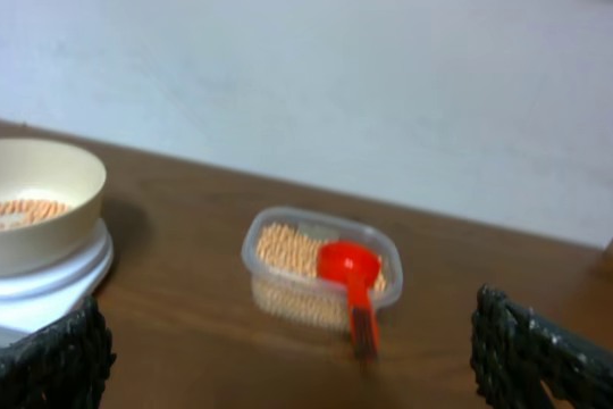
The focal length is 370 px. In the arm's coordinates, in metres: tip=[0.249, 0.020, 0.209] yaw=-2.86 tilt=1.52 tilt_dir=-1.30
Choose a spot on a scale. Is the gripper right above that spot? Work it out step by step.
Scale: pixel (19, 302)
Spot straight below the gripper: below the picture
Gap right in the picture ≈ -0.198 m
Gap up in the picture ≈ 0.166 m
Picture right, in the arm's axes = (cos(yaw), sin(yaw)) = (cos(-2.86), sin(-2.86)) = (-0.961, -0.278)
Picture up, in the arm's axes = (-sin(yaw), cos(yaw)) = (0.278, -0.961)
Move = gap right × picture right + gap up × picture up = -0.198 × (-0.961, -0.278) + 0.166 × (0.278, -0.961) = (0.236, -0.104) m
Goal = tip + move = (0.249, 0.020) + (0.236, -0.104) = (0.485, -0.084) m
Distance to move = √(0.236² + (-0.104)²) = 0.258 m
Lined up (within 0.02 m)? 0.258 ≥ 0.02, so no
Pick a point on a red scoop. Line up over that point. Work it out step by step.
Red scoop: pixel (352, 270)
Spot straight below the gripper: below the picture
Gap right in the picture ≈ 0.094 m
Gap up in the picture ≈ 0.228 m
Picture right, in the arm's axes = (cos(yaw), sin(yaw)) = (cos(-2.86), sin(-2.86)) = (-0.961, -0.278)
Picture up, in the arm's axes = (-sin(yaw), cos(yaw)) = (0.278, -0.961)
Move = gap right × picture right + gap up × picture up = 0.094 × (-0.961, -0.278) + 0.228 × (0.278, -0.961) = (-0.027, -0.245) m
Goal = tip + move = (0.249, 0.020) + (-0.027, -0.245) = (0.222, -0.225) m
Distance to move = √((-0.027)² + (-0.245)²) = 0.246 m
Already lined up (within 0.02 m)? 0.246 ≥ 0.02, so no
